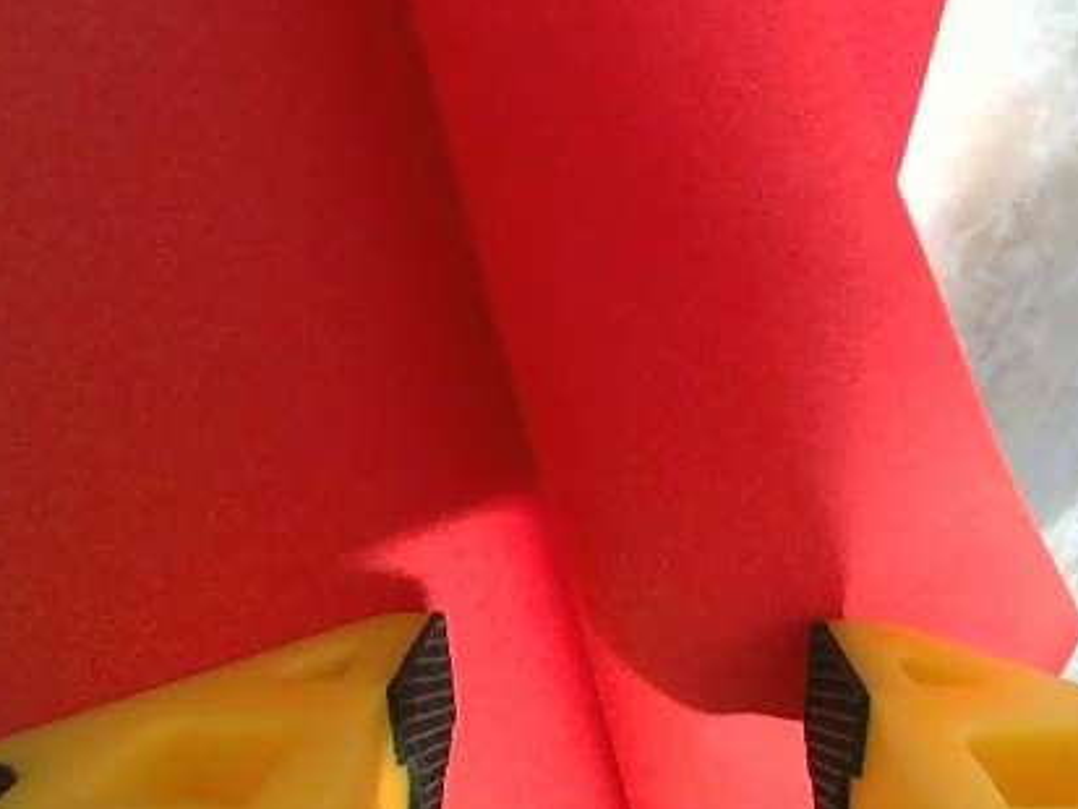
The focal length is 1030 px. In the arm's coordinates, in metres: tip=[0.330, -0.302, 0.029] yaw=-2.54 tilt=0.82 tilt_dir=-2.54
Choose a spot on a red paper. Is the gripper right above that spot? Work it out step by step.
Red paper: at (142, 178)
Going straight down, the gripper lands at: (606, 649)
Error right in the image ≈ -0.028 m
Error up in the image ≈ 0.051 m
Image right, in the arm's axes = (cos(yaw), sin(yaw)) = (cos(-2.54), sin(-2.54)) = (-0.824, -0.566)
Image up, in the arm's axes = (-sin(yaw), cos(yaw)) = (0.566, -0.824)
Move = error right × image right + error up × image up = -0.028 × (-0.824, -0.566) + 0.051 × (0.566, -0.824) = (0.052, -0.026) m
New position = tip + move = (0.330, -0.302) + (0.052, -0.026) = (0.382, -0.328) m
Length of the move = √(0.052² + (-0.026)²) = 0.058 m
Lined up (within 0.02 m)? 0.058 ≥ 0.02, so no
